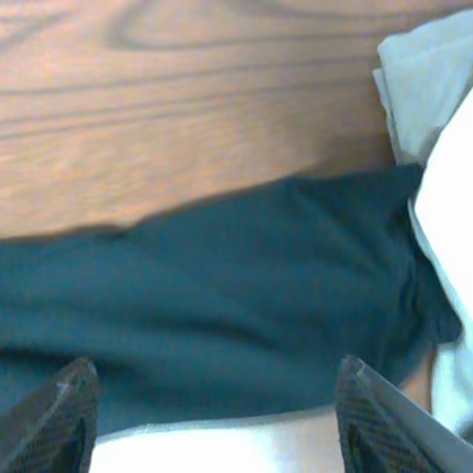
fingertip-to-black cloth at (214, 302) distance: 17.4 cm
